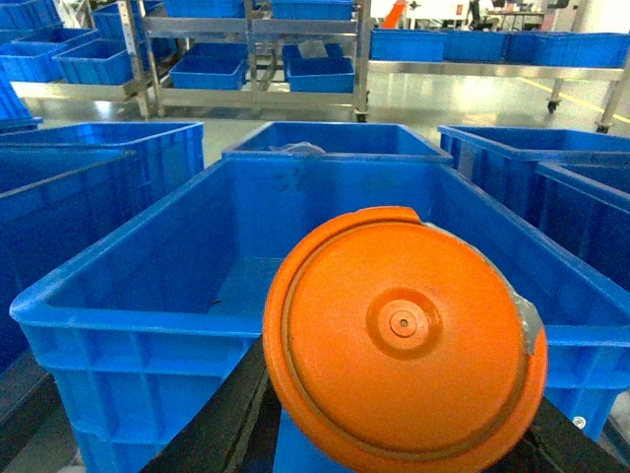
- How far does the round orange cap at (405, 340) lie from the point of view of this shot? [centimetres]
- Approximately 6.4 cm.
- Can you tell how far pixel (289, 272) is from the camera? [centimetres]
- Roughly 6.7 cm.
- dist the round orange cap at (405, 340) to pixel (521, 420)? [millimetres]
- It comes to 21 mm.
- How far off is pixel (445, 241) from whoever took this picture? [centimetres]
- Somewhere near 6.8 cm.
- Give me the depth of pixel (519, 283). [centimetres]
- About 31.0 cm from the camera.
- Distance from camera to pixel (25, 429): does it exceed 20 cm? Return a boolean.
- true
